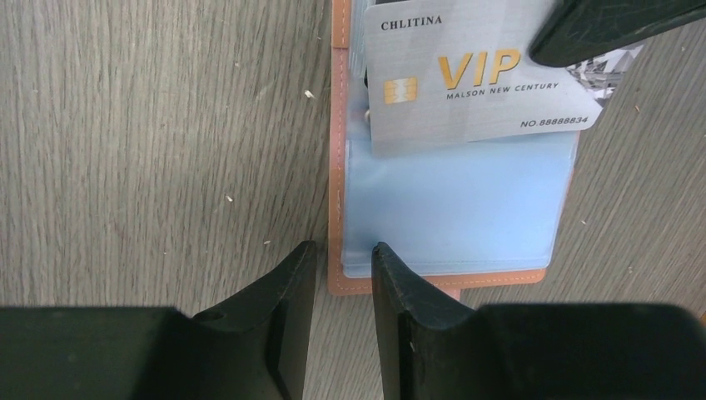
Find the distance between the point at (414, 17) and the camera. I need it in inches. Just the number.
4.3
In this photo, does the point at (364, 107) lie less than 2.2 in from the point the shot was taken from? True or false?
False.
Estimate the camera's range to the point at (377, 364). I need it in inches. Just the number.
7.2
